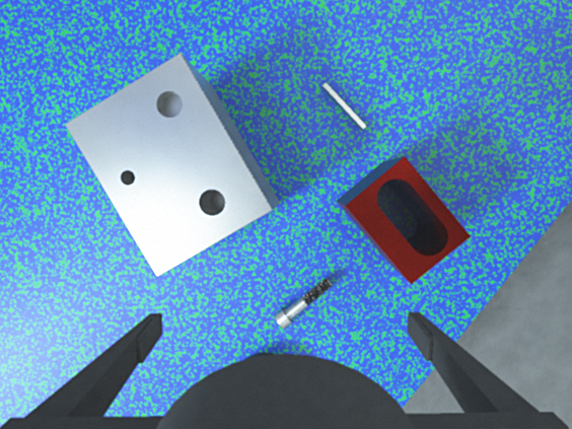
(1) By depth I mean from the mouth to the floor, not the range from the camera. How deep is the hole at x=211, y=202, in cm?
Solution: 3 cm
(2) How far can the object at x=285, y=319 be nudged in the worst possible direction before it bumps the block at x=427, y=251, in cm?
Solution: 5 cm
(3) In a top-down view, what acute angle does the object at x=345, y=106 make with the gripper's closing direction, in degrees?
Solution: 46°
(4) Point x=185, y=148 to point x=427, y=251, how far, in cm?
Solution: 18 cm
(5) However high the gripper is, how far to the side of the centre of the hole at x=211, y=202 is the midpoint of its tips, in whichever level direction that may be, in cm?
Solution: 7 cm
